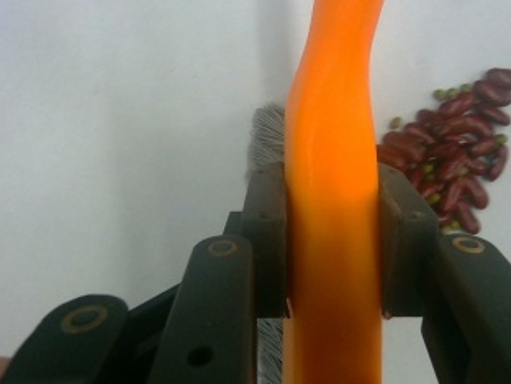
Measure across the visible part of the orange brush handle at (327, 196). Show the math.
Real span ≈ 2.0 cm
Endpoints: (289, 196), (377, 196)
Apparent span = 377 − 289 = 88 px
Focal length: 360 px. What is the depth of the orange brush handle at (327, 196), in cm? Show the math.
Depth = focal length × real span / apparent span = 360 × 2.0 / 88 = 8.2 cm
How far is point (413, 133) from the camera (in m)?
0.147
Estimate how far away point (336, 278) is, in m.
0.079
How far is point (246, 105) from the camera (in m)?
0.150
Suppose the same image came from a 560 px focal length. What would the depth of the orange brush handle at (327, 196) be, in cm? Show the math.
Depth = focal length × real span / apparent span = 560 × 2.0 / 88 = 12.7 cm
